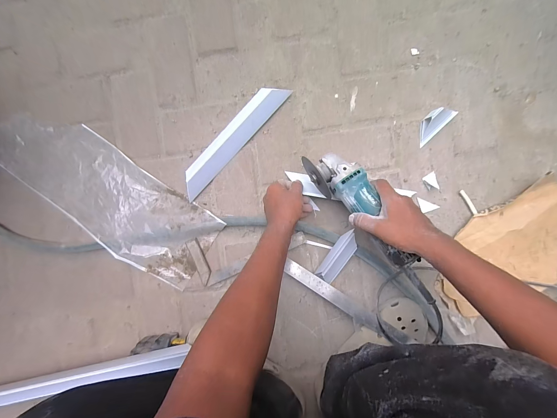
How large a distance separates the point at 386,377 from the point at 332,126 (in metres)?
0.463

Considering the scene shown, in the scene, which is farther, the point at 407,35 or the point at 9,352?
the point at 9,352

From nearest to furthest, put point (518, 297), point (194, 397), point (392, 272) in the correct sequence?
point (194, 397)
point (518, 297)
point (392, 272)

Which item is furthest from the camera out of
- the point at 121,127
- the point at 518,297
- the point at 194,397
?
the point at 121,127

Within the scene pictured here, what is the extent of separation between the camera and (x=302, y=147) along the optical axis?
0.548 meters

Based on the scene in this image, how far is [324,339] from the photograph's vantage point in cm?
54.1

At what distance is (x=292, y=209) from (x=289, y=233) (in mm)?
46

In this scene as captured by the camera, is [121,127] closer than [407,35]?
No

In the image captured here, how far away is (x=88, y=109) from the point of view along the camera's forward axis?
585 millimetres

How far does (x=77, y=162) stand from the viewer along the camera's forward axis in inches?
22.93

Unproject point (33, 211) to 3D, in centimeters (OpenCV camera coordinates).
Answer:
(-57.9, 0.6, 58.0)

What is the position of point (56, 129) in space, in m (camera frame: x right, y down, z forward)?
(-0.528, -0.189, 0.583)

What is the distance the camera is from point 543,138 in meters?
0.508

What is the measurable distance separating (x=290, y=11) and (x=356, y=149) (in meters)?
0.351

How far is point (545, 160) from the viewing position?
510mm

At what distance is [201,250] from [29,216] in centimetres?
42.6

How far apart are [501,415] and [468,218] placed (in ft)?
1.524

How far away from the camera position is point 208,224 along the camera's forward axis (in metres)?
0.539

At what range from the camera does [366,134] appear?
0.537 metres

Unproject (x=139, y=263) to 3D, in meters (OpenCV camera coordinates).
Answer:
(-0.314, 0.124, 0.555)

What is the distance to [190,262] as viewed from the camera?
0.561m

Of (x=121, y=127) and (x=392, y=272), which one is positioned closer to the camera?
(x=392, y=272)

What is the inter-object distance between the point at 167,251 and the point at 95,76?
44.9 cm
